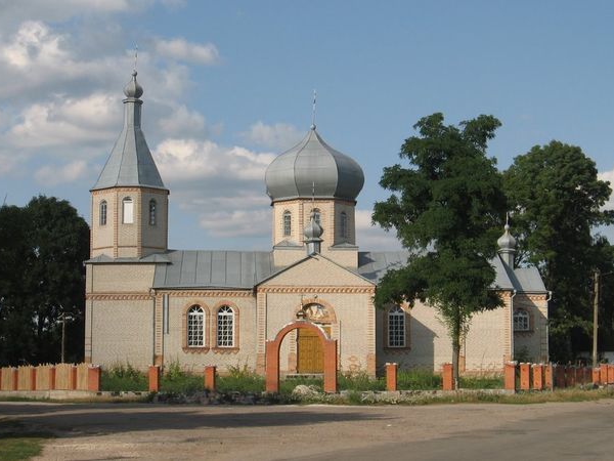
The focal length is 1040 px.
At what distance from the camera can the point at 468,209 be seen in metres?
33.9

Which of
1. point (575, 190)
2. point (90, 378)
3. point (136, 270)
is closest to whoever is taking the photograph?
point (90, 378)

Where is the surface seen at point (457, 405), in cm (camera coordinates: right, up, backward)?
(434, -501, -2991)

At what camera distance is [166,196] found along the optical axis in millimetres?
42432

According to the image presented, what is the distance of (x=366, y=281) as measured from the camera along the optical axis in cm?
4066

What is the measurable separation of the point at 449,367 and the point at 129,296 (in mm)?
14650

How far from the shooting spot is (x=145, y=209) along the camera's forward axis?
41744 millimetres

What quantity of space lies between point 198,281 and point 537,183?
737 inches

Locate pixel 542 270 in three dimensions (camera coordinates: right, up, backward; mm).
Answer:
(11765, -2016, -51949)

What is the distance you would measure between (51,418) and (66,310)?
27.4 metres

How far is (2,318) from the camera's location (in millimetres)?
49548

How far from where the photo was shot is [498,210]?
34.3 m

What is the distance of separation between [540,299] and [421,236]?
13.1 meters

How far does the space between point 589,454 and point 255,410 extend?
12414 mm

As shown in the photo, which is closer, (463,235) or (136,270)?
(463,235)

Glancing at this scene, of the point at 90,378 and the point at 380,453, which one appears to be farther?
the point at 90,378

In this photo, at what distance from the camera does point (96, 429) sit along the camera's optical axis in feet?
68.2

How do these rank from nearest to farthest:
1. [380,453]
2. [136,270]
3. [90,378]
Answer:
[380,453] < [90,378] < [136,270]

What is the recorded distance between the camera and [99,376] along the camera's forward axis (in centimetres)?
3206

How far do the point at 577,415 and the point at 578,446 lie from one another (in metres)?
8.31

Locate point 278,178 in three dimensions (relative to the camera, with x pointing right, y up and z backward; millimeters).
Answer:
(-1194, 2193, -44186)

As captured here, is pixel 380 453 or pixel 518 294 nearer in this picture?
pixel 380 453

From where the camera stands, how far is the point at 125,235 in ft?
137
